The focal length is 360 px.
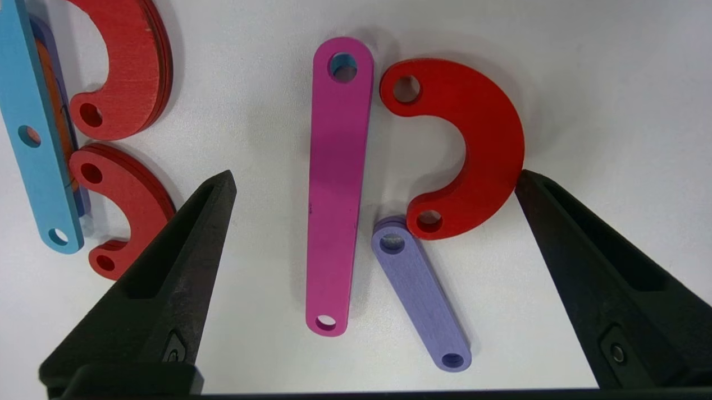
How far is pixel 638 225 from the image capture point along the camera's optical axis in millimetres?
137

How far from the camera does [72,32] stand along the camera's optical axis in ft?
0.44

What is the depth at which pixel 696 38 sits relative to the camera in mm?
108

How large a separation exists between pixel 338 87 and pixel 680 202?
129 millimetres

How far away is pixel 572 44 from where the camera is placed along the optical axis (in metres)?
0.11

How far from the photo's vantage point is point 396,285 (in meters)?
0.16

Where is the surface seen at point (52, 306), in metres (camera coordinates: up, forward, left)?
(-0.064, 0.214, 0.183)

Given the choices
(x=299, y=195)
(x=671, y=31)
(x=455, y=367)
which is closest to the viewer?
(x=671, y=31)

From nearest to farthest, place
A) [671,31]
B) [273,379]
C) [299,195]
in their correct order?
[671,31] < [299,195] < [273,379]

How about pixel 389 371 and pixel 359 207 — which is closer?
pixel 359 207

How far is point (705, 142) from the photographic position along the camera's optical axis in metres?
0.12

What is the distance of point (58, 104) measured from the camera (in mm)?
144

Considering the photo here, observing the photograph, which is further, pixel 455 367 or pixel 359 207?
pixel 455 367

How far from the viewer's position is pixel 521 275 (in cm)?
15.4

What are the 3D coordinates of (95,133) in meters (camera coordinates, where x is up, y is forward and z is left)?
(0.027, 0.145, 0.107)

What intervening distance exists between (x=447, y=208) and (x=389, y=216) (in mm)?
25

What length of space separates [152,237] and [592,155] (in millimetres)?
185

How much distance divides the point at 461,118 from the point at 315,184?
0.06 metres

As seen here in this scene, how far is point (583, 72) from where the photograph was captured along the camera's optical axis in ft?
0.38

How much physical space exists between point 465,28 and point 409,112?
31 mm

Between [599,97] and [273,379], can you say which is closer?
[599,97]

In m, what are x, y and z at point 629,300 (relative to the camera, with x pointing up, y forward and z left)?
(-0.020, 0.073, -0.055)

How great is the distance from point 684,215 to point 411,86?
11.0 cm
